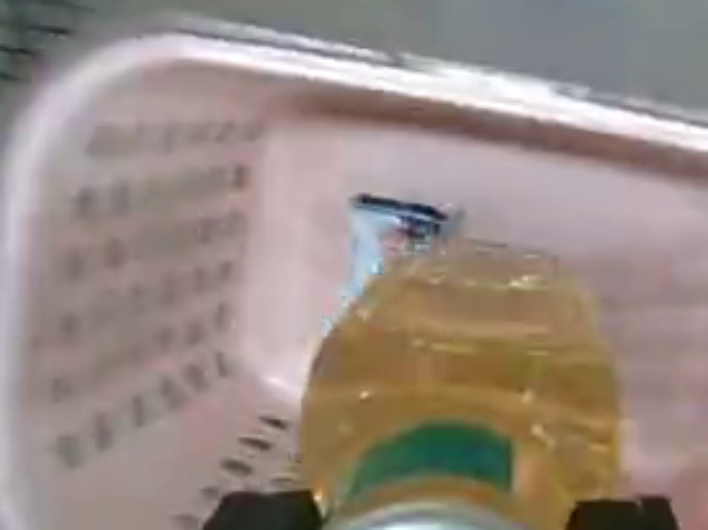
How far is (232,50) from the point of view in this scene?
0.299m

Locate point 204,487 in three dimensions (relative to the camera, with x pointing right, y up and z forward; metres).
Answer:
(-0.058, -0.089, 0.416)

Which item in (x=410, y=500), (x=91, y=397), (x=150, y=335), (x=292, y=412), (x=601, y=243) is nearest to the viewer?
(x=410, y=500)

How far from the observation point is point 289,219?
1.566ft

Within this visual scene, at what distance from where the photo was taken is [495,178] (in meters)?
0.449

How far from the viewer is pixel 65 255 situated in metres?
0.348

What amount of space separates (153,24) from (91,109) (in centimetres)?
3.6

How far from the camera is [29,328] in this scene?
1.111ft

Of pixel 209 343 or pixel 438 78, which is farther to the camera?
pixel 209 343

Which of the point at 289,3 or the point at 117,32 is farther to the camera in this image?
the point at 289,3

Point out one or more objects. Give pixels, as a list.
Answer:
- bottle (464, 392)

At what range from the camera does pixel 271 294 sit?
48.6cm

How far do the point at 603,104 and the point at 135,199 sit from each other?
0.181 meters

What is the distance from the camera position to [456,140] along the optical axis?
45.0 cm

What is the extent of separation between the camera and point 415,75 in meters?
0.290

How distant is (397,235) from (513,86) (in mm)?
166

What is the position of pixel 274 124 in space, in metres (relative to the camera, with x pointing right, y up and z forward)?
(-0.035, 0.064, 0.460)

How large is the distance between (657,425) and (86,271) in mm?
258
